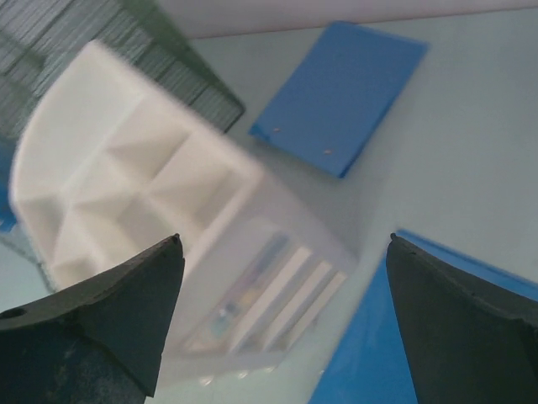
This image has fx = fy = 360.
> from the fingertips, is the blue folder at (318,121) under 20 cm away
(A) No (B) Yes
A
